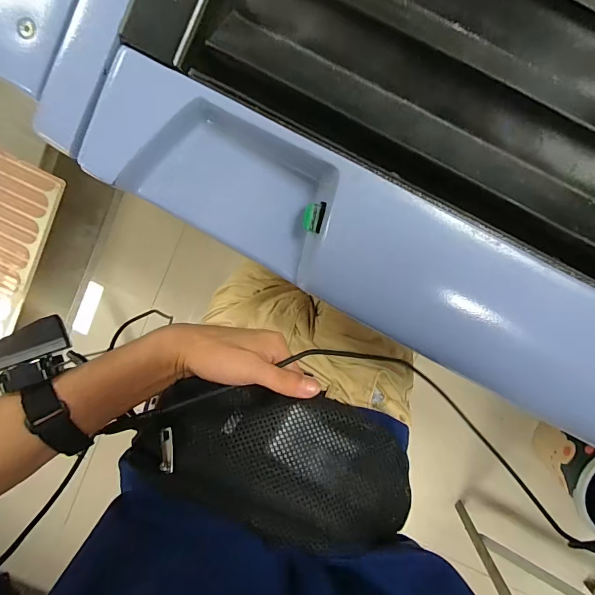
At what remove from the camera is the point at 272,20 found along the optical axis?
23.5 cm

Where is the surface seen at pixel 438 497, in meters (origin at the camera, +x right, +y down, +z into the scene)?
(0.448, 0.637, 1.247)

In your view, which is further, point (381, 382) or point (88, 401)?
point (381, 382)

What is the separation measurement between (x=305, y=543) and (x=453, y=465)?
1.10 m

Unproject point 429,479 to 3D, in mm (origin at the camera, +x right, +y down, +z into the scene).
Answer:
(424, 586, 1260)

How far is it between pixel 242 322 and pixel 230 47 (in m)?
0.30

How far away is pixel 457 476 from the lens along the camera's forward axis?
123.9 cm

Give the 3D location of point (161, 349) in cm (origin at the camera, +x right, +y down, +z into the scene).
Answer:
(-11.0, 4.2, 31.8)

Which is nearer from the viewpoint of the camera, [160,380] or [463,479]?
[160,380]

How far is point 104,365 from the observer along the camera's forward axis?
308 millimetres

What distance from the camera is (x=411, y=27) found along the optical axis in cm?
22.0

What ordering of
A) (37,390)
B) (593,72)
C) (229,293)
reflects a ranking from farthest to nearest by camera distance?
(229,293) > (37,390) > (593,72)

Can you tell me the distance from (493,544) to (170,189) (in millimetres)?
1311

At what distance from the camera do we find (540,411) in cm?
27.9

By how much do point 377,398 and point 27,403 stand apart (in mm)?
322

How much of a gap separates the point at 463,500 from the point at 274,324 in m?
1.15

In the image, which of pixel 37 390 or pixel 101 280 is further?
pixel 101 280

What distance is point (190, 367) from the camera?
323mm

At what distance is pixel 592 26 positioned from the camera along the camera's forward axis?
0.21m

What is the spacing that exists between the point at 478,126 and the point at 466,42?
4.6 cm

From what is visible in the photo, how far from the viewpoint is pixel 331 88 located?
0.23 metres

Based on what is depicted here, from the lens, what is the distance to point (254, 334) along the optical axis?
33.9 cm

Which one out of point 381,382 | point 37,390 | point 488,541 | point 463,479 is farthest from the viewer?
point 463,479
